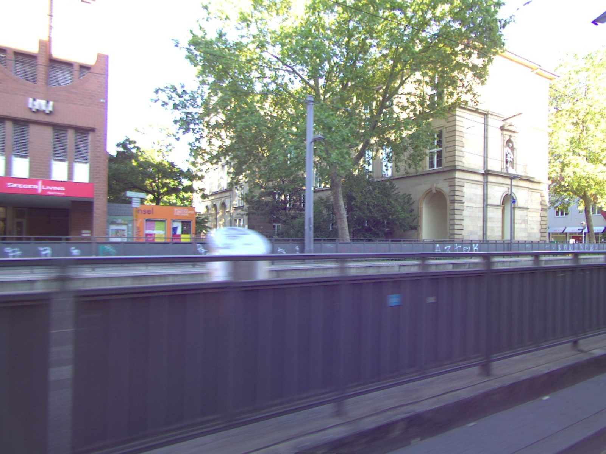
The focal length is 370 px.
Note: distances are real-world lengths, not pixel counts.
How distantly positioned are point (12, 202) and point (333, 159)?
2437 cm

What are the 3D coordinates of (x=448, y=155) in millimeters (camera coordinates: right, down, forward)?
(10962, -5197, 27717)

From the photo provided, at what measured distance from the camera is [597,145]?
3310 cm

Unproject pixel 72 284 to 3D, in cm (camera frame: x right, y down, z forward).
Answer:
(-534, 130, 888)

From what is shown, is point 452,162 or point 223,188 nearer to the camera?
point 452,162

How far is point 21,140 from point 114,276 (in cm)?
1806

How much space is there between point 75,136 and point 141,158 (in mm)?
7982

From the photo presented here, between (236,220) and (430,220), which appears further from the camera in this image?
(236,220)

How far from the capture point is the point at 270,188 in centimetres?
3339

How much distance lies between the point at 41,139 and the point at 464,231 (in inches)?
1057

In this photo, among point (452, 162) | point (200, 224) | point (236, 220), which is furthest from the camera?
point (236, 220)

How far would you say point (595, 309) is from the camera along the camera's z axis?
12.7 ft

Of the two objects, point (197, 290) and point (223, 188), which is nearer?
point (197, 290)

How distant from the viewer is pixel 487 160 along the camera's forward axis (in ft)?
94.9

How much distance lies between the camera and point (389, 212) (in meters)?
27.6

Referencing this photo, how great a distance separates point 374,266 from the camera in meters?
13.3

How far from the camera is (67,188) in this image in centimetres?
1872

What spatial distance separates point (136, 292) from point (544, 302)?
802cm

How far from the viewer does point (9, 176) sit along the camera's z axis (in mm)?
17658

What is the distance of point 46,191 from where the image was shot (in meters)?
18.3

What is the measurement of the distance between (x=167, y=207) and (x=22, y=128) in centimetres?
808

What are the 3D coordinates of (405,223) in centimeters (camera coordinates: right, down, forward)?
(827, -29, 2965)

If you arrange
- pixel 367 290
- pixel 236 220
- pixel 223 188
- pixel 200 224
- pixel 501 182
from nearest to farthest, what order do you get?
pixel 367 290
pixel 200 224
pixel 501 182
pixel 236 220
pixel 223 188
